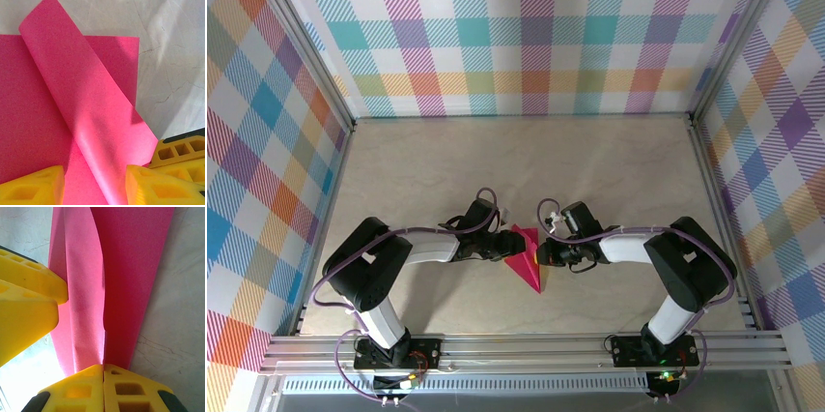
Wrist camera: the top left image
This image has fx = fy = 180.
[INFO] the sheet near (10, 103) lateral displacement from the jaws: left 3.3 centimeters
[INFO] Image up/down needed from the gripper's centerline for the sheet near (10, 103): up
[INFO] the sheet near (10, 103) range from camera: 6.9 centimeters
